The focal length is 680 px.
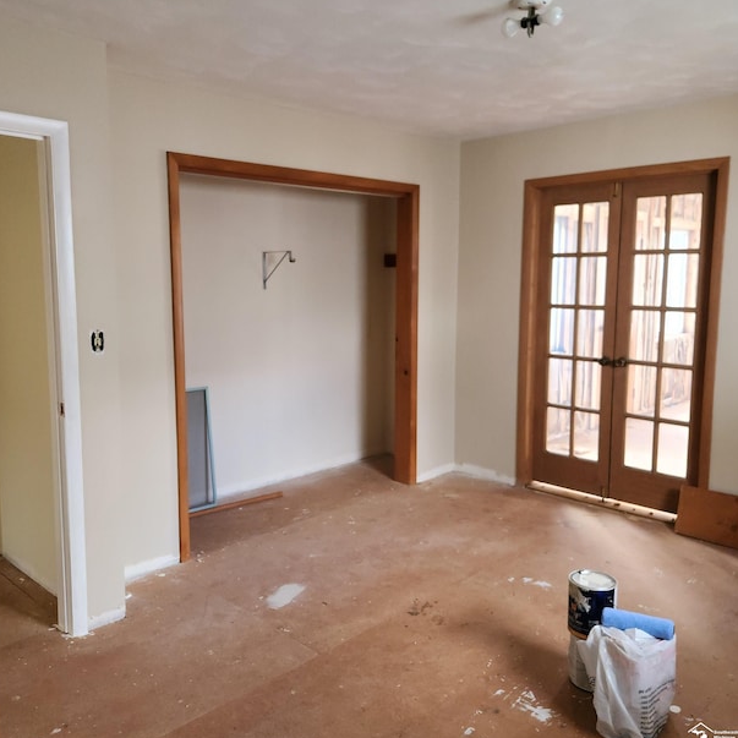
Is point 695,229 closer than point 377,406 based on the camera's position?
Yes

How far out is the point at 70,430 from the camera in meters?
2.85

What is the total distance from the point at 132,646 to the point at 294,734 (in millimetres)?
915

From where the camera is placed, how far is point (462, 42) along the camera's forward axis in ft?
9.29

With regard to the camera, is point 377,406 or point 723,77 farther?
point 377,406

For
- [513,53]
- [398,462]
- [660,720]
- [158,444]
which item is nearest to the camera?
[660,720]

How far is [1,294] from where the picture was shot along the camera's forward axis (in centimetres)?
338

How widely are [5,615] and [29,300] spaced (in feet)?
4.73

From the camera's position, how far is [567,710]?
247 cm

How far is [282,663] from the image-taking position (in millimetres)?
2758

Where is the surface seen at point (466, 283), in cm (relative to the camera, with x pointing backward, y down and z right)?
(-516, -65, 74)

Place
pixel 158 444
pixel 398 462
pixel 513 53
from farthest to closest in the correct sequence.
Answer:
1. pixel 398 462
2. pixel 158 444
3. pixel 513 53

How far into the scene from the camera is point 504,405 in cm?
504

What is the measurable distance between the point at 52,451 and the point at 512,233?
3.32 meters

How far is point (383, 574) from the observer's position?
3.57 meters

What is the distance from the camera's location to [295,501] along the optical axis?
4697mm

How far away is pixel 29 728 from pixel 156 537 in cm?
129

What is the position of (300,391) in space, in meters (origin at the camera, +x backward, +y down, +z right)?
(-5.29, 0.17, -0.53)

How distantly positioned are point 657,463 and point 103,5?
3.91 metres

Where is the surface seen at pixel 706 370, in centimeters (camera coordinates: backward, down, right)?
(-402, 1, 197)

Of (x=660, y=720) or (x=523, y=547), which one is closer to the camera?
(x=660, y=720)

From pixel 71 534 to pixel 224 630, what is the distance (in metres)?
0.78

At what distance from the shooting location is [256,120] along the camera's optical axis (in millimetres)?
3803
